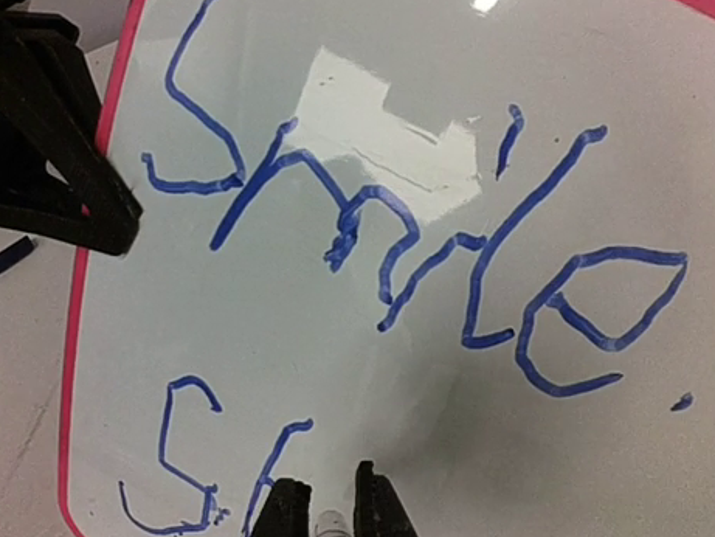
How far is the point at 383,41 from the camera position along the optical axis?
133 mm

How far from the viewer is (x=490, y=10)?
124 mm

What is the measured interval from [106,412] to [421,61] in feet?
0.585

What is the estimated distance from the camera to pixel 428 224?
143 millimetres

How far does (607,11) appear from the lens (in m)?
0.115

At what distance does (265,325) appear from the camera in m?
0.165

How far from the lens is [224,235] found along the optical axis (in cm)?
16.1

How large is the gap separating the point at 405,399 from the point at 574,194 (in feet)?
0.252

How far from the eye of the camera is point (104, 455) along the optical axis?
0.677ft

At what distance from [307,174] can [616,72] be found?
89 mm

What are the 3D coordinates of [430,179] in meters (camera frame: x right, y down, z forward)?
(0.019, -0.024, 0.140)

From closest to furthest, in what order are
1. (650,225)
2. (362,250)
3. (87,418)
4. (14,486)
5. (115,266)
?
(650,225)
(362,250)
(115,266)
(87,418)
(14,486)

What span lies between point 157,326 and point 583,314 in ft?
0.454

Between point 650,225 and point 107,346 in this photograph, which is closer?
point 650,225

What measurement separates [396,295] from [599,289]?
0.186ft

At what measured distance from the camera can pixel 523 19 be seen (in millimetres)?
122

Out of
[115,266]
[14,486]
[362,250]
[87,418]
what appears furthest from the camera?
[14,486]

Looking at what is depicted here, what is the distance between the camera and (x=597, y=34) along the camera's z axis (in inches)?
4.64

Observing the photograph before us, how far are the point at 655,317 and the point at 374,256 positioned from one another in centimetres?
8.1

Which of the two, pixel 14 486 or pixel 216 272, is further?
pixel 14 486

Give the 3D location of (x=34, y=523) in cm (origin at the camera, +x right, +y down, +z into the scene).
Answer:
(-18.2, 15.1, 24.5)

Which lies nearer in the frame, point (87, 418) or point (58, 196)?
point (58, 196)

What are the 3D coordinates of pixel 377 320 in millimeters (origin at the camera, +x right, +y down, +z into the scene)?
(6, 15, 154)
